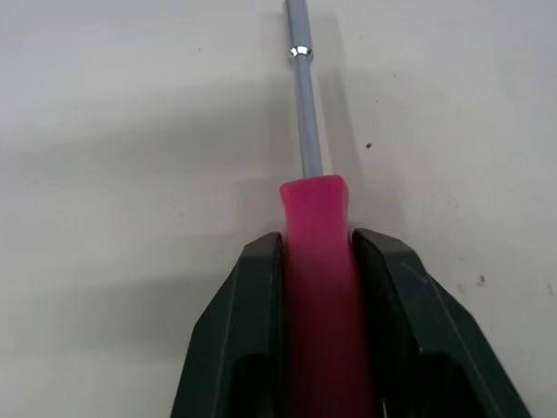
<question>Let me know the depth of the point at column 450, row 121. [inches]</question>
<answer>~4.5 inches</answer>
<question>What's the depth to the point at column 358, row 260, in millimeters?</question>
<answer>~88 millimeters</answer>
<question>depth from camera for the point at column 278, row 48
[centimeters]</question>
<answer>~12.6 centimeters</answer>
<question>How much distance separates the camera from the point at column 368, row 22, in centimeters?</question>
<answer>~12.9 centimeters</answer>
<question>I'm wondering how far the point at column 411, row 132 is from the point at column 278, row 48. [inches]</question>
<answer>~2.2 inches</answer>
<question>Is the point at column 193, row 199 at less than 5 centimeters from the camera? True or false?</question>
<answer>False</answer>
